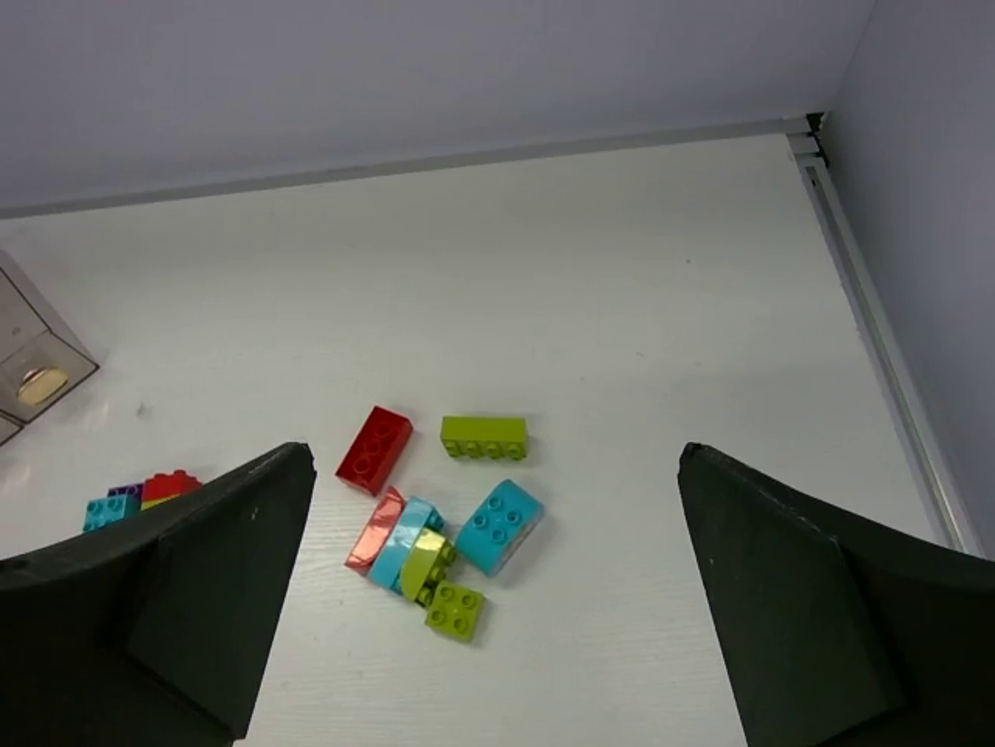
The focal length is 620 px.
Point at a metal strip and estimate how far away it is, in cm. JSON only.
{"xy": [880, 327], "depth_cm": 49.6}
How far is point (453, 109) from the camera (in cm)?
60.9
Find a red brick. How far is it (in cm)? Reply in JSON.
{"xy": [373, 450], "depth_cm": 47.8}
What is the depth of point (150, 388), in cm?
54.9
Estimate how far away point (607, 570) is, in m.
0.427
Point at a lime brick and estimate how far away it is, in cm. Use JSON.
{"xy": [484, 438], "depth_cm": 45.4}
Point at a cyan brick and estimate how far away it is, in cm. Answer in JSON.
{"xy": [499, 526], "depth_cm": 41.3}
